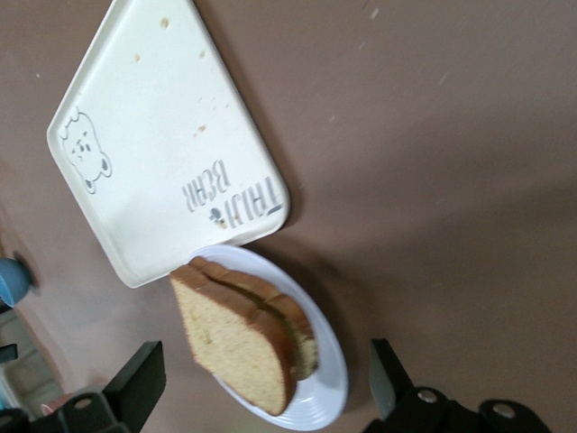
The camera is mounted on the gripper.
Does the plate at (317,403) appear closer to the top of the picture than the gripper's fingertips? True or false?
False

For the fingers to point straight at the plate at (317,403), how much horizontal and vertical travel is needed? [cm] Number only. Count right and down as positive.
3.9, 14.1

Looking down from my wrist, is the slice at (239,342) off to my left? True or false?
True

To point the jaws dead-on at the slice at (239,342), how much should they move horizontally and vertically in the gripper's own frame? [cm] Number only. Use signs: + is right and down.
-3.3, 6.5

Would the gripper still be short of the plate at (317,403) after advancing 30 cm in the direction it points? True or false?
False

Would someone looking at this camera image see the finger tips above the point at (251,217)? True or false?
False

